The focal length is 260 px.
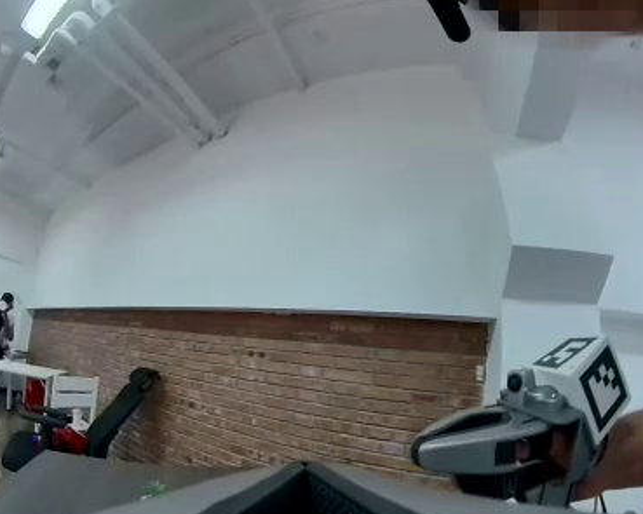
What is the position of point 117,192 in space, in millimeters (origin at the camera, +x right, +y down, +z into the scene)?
(-2080, -798, 2376)

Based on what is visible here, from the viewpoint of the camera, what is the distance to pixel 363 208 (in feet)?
4.211

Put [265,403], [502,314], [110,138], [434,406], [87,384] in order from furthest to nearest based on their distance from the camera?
[110,138] → [87,384] → [265,403] → [434,406] → [502,314]

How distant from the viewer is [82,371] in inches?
69.75

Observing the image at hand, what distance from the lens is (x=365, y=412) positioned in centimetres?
100.8

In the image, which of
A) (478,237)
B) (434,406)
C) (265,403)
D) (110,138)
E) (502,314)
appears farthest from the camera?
(110,138)

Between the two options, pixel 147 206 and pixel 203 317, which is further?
pixel 147 206

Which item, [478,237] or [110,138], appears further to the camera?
[110,138]

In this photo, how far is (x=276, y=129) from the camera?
5.797 ft

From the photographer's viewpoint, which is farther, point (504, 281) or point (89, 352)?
point (89, 352)

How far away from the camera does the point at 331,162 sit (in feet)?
4.819

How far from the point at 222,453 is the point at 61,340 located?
2698 mm

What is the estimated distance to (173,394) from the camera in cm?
134.7

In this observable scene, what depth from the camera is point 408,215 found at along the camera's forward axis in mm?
1197

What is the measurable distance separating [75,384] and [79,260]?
154.3 centimetres

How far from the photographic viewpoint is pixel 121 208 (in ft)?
7.209

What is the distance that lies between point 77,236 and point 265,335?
115.79 inches

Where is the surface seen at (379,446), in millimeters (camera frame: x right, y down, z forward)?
(269, 795, 922)

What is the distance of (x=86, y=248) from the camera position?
7.383ft

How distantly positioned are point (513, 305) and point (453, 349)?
30.9 cm

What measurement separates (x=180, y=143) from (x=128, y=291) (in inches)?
54.84

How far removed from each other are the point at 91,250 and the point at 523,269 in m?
3.316

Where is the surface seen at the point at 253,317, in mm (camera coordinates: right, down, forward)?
(-374, 326, 1383)
